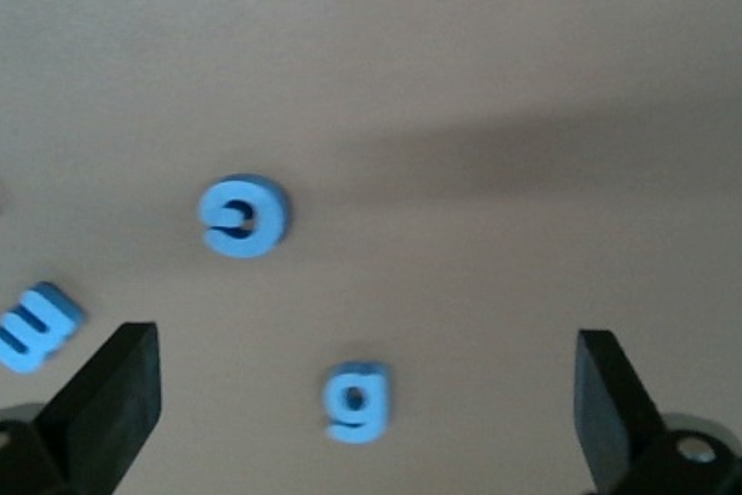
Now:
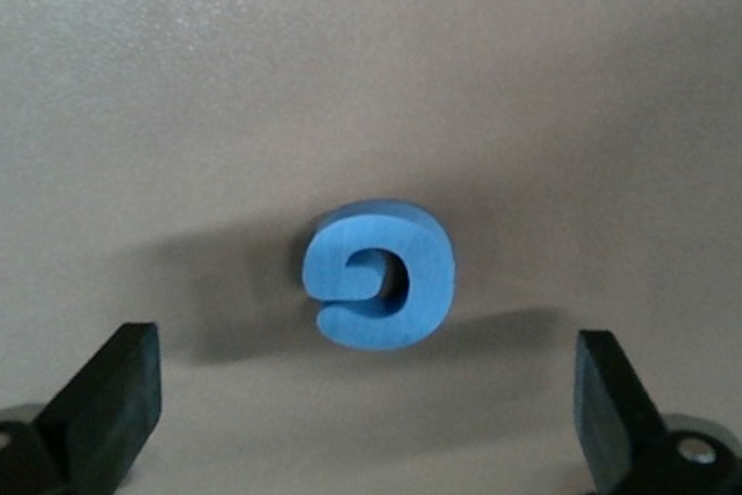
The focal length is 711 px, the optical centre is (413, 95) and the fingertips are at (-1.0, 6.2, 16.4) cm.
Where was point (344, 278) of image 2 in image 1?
[221, 214]
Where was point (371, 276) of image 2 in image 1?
[237, 215]
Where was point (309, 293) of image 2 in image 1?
[202, 220]
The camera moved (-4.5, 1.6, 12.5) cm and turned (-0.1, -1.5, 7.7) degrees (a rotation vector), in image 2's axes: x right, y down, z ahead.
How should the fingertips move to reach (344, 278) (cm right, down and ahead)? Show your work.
Match in image 1: (221, 214)
Lens distortion: small
With the camera's turn undone = (221, 214) rotated by (0.1, 1.5, -7.7) degrees = (258, 235)
Parallax in x = 258 - 344 = -86 px
Pixels from centre = 258 - 413 = -155 px
Depth = (focal length × move right - pixels from centre × move ahead) / parallax = (711 × (-4.5) - (-155) × 12.5) / (-86) = (-3199.5 - (-1937.5)) / (-86) = -1262 / (-86) = 14.7 cm
Right of the camera = (x - centre x) × depth / focal length = (344 - 413) × 14.7 / 711 = -1.4 cm
Down from the camera = (y - centre y) × depth / focal length = (278 - 95) × 14.7 / 711 = 3.8 cm
From the fingertips = (right, down, depth) - fingertips = (-1.4, 3.8, 14.7) - (-1.0, 6.2, 16.4) = (-0.4, -2.4, -1.7) cm
Would closing now pinch that exact spot? no
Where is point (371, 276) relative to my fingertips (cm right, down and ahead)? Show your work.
Match in image 1: (237, 215)
Lens distortion: small
With the camera's turn undone = (237, 215) rotated by (0.1, 1.5, -7.7) degrees = (274, 234)
Parallax in x = 274 - 371 = -97 px
Pixels from centre = 274 - 413 = -139 px
Depth = (focal length × move right - pixels from centre × move ahead) / parallax = (711 × (-4.5) - (-139) × 12.5) / (-97) = (-3199.5 - (-1737.5)) / (-97) = -1462 / (-97) = 15.1 cm
Right of the camera = (x - centre x) × depth / focal length = (371 - 413) × 15.1 / 711 = -0.9 cm
Down from the camera = (y - centre y) × depth / focal length = (276 - 95) × 15.1 / 711 = 3.8 cm
From the fingertips = (right, down, depth) - fingertips = (-0.9, 3.8, 15.1) - (-1.0, 6.2, 16.4) = (0.1, -2.4, -1.3) cm
Would closing now pinch that exact spot? no
